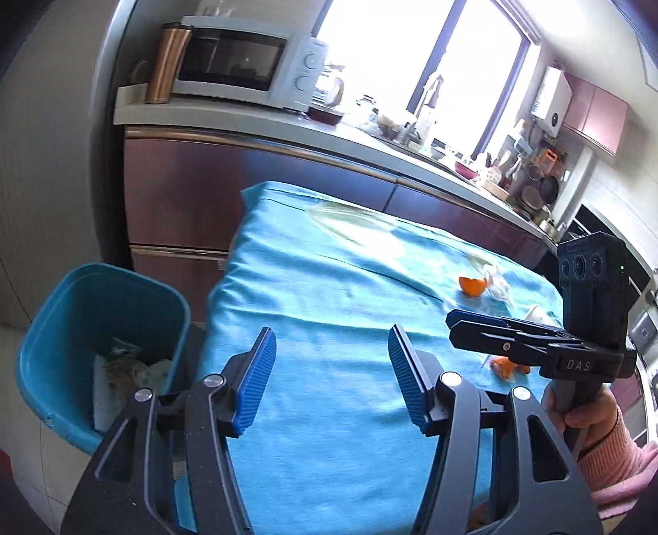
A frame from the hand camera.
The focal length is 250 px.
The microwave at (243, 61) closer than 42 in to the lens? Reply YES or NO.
YES
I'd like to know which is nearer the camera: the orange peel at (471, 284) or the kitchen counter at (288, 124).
The orange peel
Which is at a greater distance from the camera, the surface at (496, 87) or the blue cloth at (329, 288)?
The surface at (496, 87)
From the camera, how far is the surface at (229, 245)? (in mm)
646 mm
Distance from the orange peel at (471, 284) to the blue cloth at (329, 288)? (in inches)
9.0 in
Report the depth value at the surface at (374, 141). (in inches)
29.5 in
